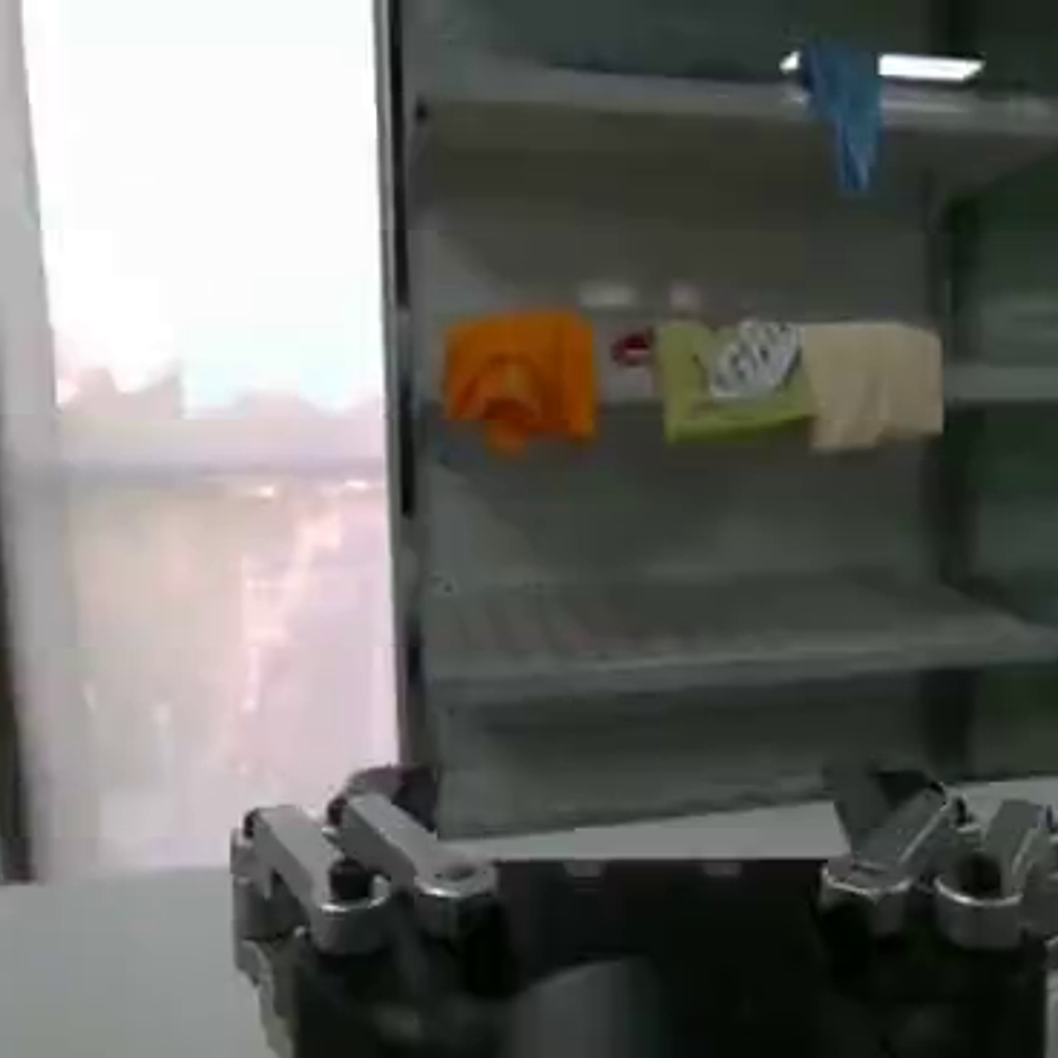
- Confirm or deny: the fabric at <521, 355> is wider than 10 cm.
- Yes
